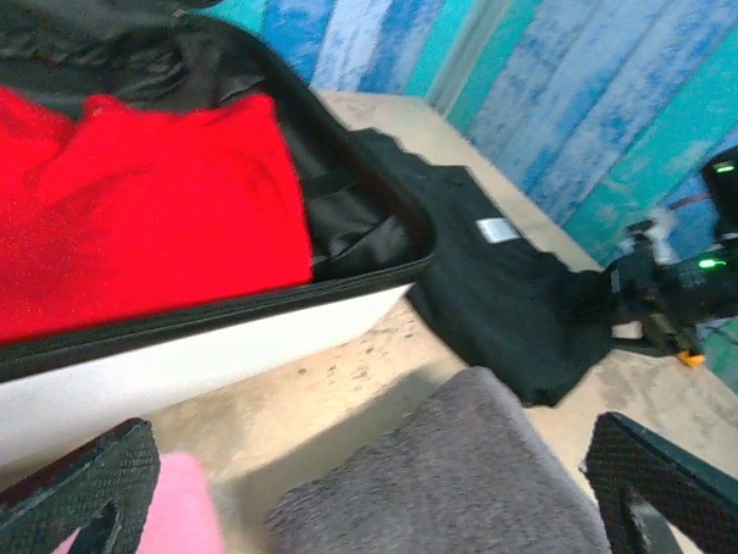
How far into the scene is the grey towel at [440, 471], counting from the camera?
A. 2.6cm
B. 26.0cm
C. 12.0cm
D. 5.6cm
B
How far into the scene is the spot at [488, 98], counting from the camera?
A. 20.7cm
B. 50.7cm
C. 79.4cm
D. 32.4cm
C
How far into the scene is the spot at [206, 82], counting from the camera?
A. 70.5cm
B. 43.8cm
B
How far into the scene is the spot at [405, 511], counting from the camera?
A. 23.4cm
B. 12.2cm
A
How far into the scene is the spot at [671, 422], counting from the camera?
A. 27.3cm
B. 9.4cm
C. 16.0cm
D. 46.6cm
D
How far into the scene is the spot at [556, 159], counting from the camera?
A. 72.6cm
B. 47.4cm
A
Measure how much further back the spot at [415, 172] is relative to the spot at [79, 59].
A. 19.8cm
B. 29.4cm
A
